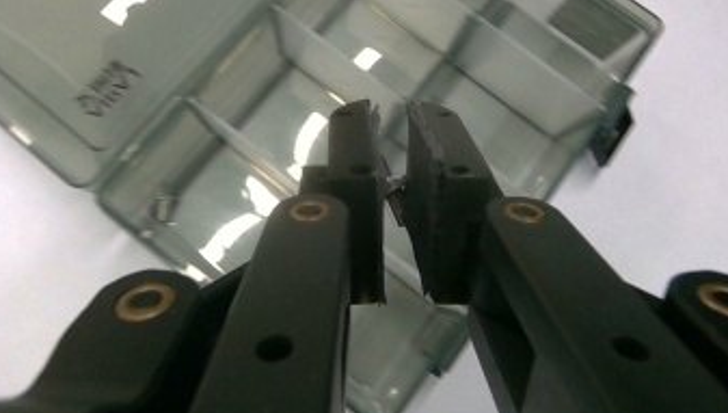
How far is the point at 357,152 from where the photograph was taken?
95 mm

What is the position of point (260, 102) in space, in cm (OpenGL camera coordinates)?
(-4.7, 4.7, -21.2)

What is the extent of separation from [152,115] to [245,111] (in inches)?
1.57

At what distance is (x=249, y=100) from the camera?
21.1 centimetres

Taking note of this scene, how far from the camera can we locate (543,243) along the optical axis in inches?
2.89

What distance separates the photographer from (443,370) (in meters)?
0.169

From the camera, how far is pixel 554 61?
22.9 centimetres

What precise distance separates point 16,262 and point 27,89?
0.240 ft

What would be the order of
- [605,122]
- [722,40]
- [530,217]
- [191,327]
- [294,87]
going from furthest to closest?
[722,40] > [294,87] > [605,122] > [530,217] > [191,327]

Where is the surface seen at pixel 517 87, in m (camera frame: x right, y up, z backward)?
(0.068, 0.053, -0.206)

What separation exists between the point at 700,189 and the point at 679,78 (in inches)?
2.24

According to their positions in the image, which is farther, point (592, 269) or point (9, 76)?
point (9, 76)

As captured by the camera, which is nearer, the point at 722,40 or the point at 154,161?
the point at 154,161

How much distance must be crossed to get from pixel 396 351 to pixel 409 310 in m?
0.018

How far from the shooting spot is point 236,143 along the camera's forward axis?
18.8 centimetres

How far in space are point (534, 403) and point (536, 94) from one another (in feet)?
0.533

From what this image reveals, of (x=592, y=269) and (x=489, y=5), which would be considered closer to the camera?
(x=592, y=269)

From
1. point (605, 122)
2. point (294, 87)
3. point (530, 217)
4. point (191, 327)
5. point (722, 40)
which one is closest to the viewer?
point (191, 327)

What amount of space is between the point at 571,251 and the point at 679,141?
0.204 meters

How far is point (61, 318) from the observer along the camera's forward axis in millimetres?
192

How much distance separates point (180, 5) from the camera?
21.3cm

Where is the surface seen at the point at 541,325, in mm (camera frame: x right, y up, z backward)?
(23, -16, -63)

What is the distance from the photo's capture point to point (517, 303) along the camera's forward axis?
0.070 m
